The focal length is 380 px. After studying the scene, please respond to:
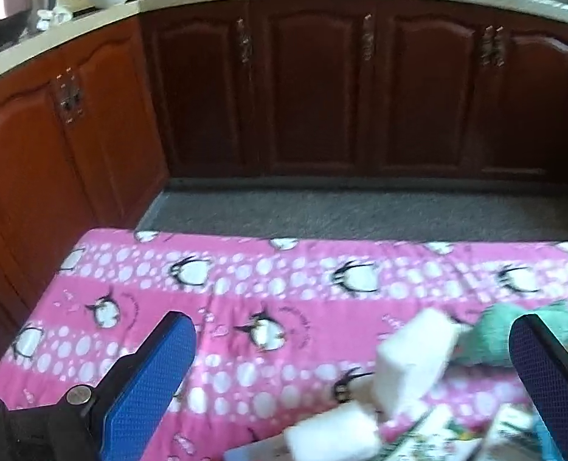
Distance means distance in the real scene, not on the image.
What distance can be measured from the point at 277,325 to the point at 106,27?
3.418 feet

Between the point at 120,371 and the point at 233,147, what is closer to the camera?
the point at 120,371

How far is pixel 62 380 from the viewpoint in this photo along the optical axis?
12.69 inches

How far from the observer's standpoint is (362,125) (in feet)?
4.105

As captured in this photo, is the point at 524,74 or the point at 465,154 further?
the point at 465,154

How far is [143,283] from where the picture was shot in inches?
16.75

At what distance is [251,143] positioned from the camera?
4.423 ft

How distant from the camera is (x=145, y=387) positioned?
0.283ft

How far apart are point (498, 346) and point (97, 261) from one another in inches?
18.58

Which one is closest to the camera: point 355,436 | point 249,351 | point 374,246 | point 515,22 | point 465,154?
point 355,436

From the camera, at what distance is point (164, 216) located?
1.398m

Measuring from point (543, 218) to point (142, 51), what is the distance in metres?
1.634

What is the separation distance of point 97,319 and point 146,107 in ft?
3.430

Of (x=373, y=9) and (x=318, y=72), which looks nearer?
(x=373, y=9)

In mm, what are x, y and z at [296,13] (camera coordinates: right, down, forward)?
(14, -670, 1030)

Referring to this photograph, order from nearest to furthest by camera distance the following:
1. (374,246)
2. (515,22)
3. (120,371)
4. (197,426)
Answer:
(120,371), (197,426), (374,246), (515,22)

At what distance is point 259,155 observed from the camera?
137.6 centimetres

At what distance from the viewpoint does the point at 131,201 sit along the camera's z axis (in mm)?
1220

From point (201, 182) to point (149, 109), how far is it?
36.7cm

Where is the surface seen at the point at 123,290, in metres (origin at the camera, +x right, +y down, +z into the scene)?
(-0.194, 0.071, 0.419)

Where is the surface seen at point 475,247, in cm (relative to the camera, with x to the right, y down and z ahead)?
(23.5, 2.3, 42.3)

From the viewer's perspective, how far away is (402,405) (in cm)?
26.7

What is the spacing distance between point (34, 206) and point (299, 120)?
2.940ft
